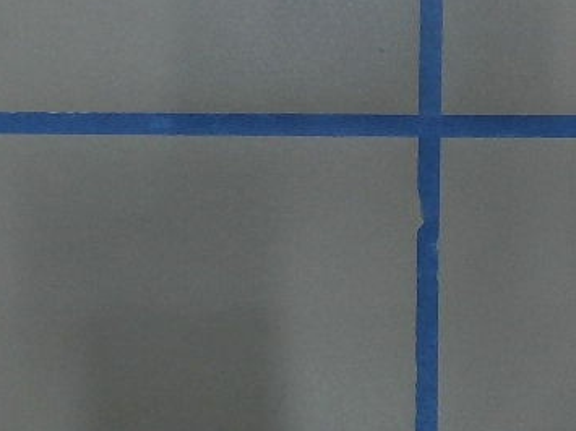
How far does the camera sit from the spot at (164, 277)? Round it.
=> 34cm
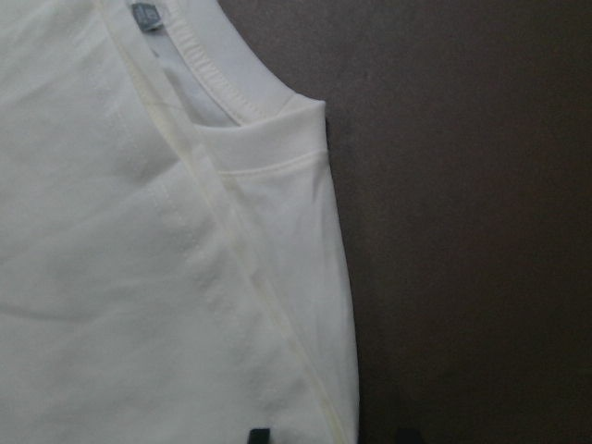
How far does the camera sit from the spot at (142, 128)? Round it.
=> 19cm
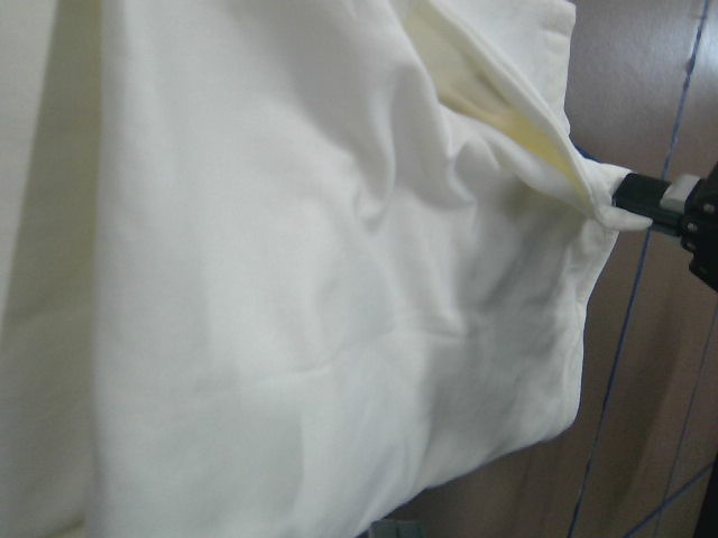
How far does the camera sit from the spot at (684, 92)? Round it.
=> 43cm
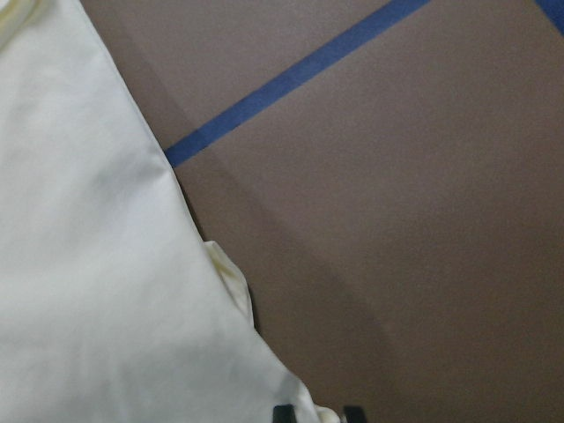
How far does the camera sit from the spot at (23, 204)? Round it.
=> 20cm
